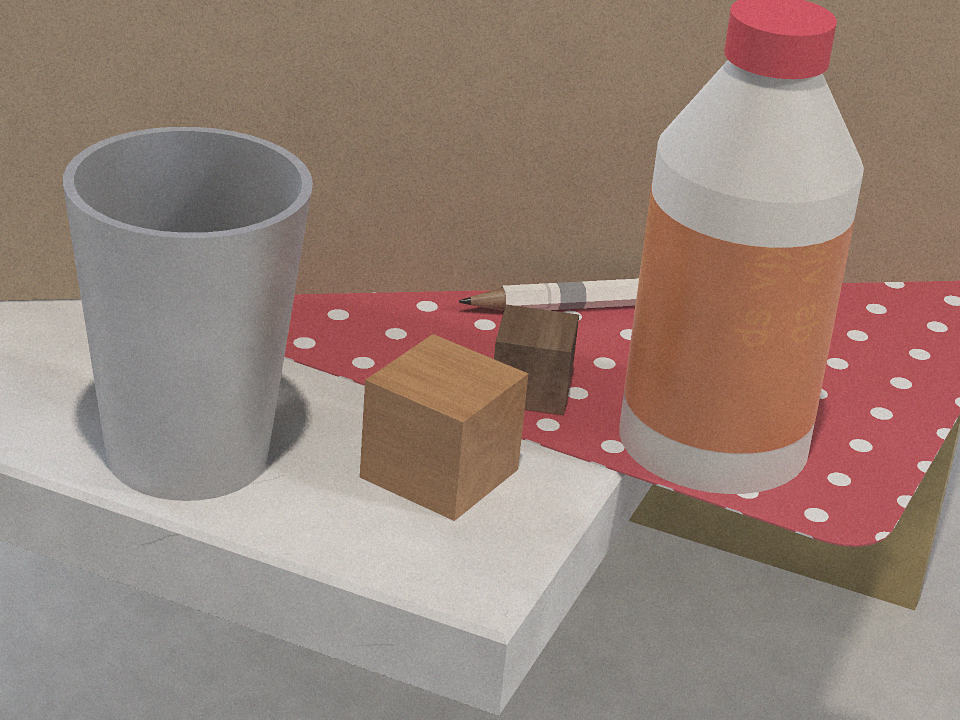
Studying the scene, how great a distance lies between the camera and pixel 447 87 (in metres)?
0.675

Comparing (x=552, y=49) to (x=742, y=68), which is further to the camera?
(x=552, y=49)

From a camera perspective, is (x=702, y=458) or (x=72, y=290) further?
(x=72, y=290)

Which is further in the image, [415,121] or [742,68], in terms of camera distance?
[415,121]

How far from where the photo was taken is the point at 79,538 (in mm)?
606

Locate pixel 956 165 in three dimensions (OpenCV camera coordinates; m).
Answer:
(0.170, -0.069, 0.727)

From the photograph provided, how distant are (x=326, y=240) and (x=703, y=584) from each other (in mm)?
1095

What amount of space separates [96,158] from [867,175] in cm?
28.4

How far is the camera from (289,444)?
2.061ft

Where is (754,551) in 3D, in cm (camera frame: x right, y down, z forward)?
(23.9, 16.7, 177.1)

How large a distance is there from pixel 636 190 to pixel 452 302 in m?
0.075

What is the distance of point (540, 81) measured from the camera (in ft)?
2.232

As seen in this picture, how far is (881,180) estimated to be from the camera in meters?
0.725

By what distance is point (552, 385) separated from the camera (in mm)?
648

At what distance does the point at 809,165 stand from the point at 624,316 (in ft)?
0.492

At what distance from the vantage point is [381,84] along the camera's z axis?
2.200 feet

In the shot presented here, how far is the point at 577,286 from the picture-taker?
2.325ft
